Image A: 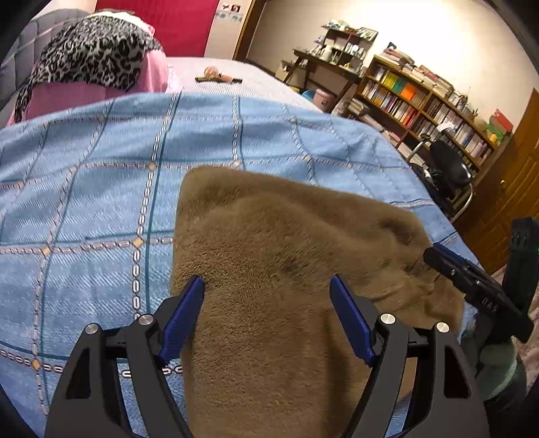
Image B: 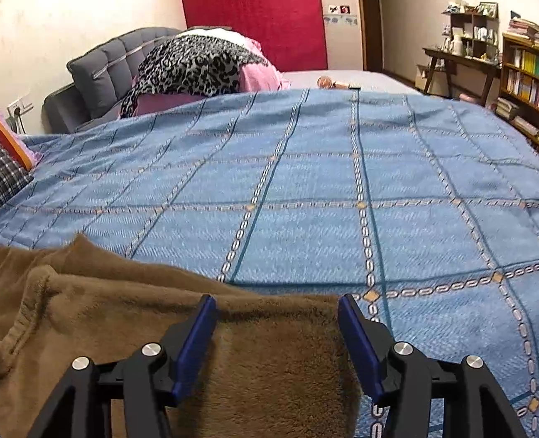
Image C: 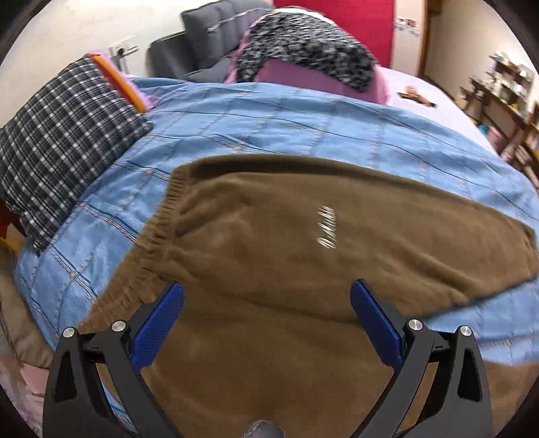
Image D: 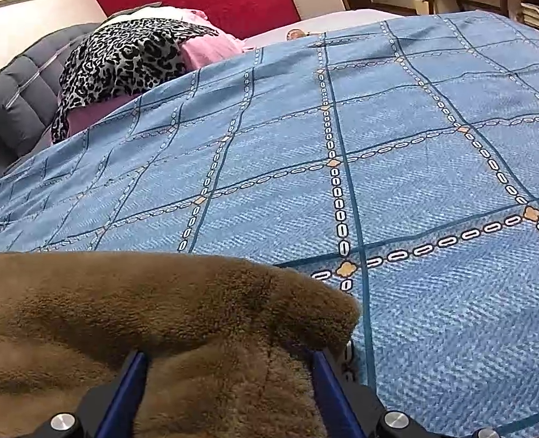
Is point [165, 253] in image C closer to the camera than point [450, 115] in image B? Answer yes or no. yes
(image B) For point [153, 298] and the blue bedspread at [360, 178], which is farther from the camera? blue bedspread at [360, 178]
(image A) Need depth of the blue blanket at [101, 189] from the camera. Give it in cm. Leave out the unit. 20.0
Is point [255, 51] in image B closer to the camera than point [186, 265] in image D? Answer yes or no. no
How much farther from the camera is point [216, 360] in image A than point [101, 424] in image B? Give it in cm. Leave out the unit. 4.9
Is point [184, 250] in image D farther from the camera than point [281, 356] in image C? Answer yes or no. yes
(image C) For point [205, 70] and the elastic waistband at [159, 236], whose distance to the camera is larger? point [205, 70]
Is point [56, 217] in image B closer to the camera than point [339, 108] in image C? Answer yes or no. yes
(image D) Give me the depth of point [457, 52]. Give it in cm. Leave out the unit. 42.3
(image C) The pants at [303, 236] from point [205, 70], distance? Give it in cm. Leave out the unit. 115.5
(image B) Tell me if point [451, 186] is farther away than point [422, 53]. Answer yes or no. no
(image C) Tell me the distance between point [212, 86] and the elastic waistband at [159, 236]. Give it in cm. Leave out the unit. 54.2
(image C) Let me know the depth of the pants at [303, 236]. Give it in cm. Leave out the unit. 26.8
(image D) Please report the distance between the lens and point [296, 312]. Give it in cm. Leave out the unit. 12.6
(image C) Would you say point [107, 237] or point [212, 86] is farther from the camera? point [212, 86]
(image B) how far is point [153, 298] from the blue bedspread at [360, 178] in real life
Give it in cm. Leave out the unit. 28.6
